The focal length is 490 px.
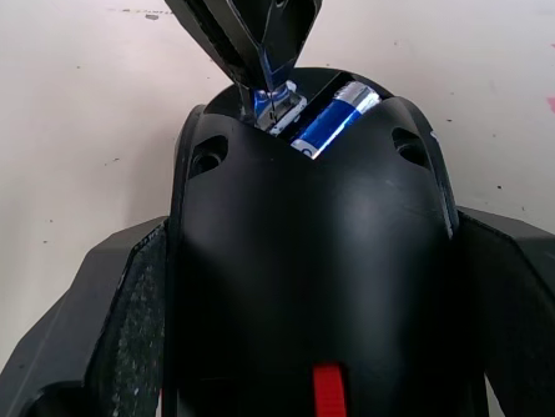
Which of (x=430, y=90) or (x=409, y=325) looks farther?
(x=430, y=90)

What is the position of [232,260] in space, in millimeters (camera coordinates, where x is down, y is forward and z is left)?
(9, 85, 8)

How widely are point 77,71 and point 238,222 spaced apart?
0.09m

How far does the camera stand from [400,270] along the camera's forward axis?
0.08 m

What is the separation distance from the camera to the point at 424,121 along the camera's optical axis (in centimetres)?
11.1

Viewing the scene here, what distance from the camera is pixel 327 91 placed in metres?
0.10

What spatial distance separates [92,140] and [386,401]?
0.333 ft

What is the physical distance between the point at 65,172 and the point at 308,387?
0.296 ft

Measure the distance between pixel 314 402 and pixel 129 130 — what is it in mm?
92

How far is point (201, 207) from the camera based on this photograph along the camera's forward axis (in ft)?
0.30

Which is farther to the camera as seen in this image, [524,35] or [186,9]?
[524,35]

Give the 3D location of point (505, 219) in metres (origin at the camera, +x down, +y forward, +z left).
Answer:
(0.002, 0.089, -0.041)

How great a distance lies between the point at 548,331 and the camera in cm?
6.3

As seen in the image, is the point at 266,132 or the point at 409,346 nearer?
the point at 409,346

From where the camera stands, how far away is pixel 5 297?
0.376 ft

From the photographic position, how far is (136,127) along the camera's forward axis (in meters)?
0.14

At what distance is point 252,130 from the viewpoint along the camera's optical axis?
10.0 centimetres
